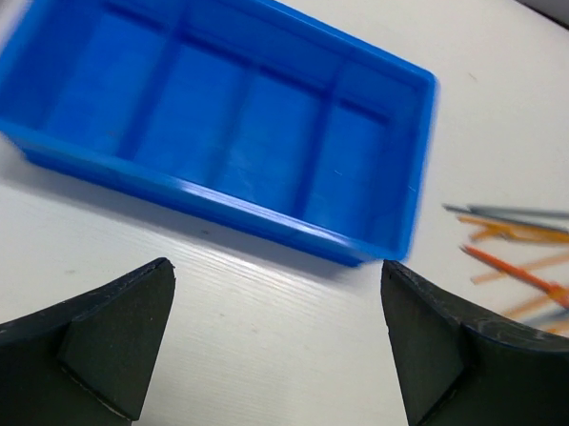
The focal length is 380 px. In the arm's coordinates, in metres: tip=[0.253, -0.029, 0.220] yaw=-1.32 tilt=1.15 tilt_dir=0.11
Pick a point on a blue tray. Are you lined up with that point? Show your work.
Blue tray: at (223, 108)
Where the gripper would land if lowered straight down: (212, 296)
Gap right in the image ≈ -0.001 m
Gap up in the image ≈ 0.189 m
Image right, in the arm's axes = (cos(yaw), sin(yaw)) = (cos(-1.32), sin(-1.32)) = (0.248, -0.969)
Image up, in the arm's axes = (-sin(yaw), cos(yaw)) = (0.969, 0.248)
Move = gap right · image right + gap up · image up = -0.001 · (0.248, -0.969) + 0.189 · (0.969, 0.248) = (0.183, 0.048) m
New position = tip + move = (0.253, -0.029) + (0.183, 0.048) = (0.436, 0.019) m
Length of the move = √(0.183² + 0.048²) = 0.189 m
Lined up (within 0.02 m)? 0.189 ≥ 0.02, so no
